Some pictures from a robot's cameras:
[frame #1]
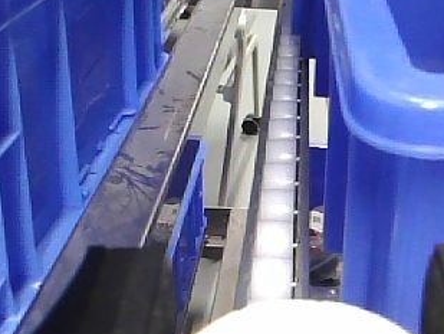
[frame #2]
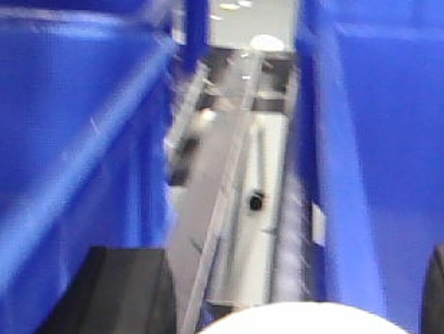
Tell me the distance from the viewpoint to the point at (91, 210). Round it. About 40 cm
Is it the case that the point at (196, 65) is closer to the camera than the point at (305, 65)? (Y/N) N
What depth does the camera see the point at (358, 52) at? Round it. About 57 cm
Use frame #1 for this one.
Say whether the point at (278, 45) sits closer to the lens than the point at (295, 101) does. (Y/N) N
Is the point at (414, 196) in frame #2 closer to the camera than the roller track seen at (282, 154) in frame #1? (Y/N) N
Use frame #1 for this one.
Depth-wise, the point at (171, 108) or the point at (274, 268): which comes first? The point at (274, 268)
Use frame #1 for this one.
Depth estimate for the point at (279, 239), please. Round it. About 41 cm
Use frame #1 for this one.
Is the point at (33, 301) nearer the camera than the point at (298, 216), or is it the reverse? The point at (33, 301)
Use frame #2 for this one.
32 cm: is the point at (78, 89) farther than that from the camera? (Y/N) Y
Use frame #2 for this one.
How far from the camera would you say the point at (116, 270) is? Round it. About 10 cm
